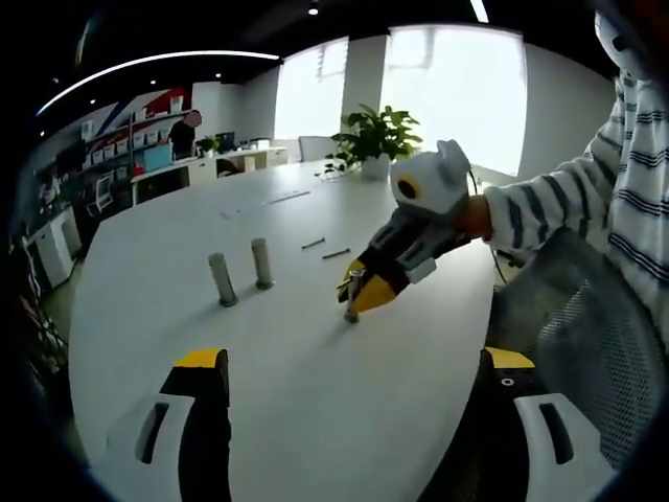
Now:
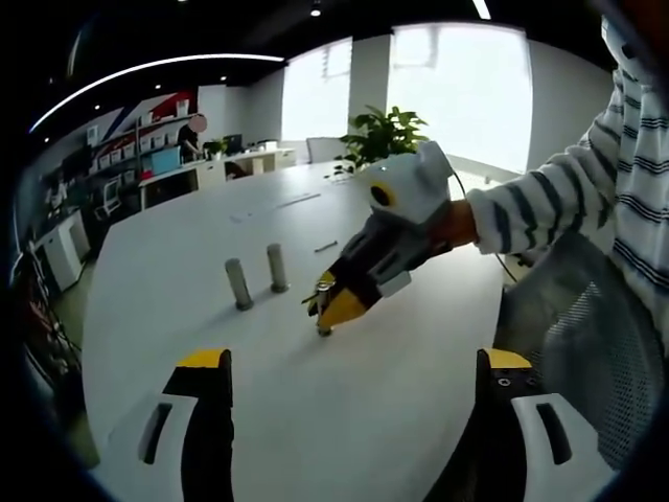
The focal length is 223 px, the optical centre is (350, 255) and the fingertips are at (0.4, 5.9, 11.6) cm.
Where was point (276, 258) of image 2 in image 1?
[261, 254]
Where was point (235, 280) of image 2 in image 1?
[219, 276]
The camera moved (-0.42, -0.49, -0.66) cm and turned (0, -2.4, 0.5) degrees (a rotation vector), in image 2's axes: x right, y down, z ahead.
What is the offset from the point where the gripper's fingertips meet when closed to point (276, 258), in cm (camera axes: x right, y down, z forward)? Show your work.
In image 1: (261, 254)
Lens distortion: small
Without the rotation = (261, 254) rotated by (0, 2.4, -0.5) degrees = (272, 255)
Disparity in x = 272 − 276 = -4 px, too small to triangulate
Estimated depth ≈ 26.4 cm
Right of the camera ≈ -9.1 cm
Down from the camera ≈ 0.4 cm
From the fingertips = (right, down, depth) − fingertips = (-9.1, 0.4, 26.4) − (0.4, 5.9, 11.6) = (-9.5, -5.5, 14.8) cm
Between the fingers? no
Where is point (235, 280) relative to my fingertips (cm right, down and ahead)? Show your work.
In image 1: (219, 276)
Lens distortion: too large to triangulate
Estimated depth ≈ 23.3 cm
Right of the camera ≈ -13.3 cm
Down from the camera ≈ 2.9 cm
From the fingertips = (right, down, depth) − fingertips = (-13.3, 2.9, 23.3) − (0.4, 5.9, 11.6) = (-13.7, -3.0, 11.7) cm
Between the fingers? no
